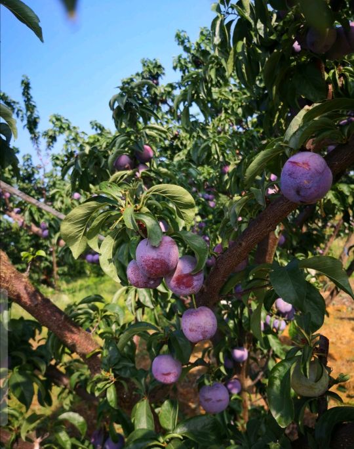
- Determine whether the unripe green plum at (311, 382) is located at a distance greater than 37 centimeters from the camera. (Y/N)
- Y
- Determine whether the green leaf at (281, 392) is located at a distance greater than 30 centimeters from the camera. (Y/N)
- Y
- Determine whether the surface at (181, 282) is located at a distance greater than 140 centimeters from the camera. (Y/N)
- N
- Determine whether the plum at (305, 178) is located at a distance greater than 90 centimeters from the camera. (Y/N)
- N
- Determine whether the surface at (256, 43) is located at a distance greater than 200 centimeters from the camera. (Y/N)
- N
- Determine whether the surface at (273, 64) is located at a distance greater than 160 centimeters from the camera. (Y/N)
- N
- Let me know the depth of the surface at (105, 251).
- 67.0 centimeters
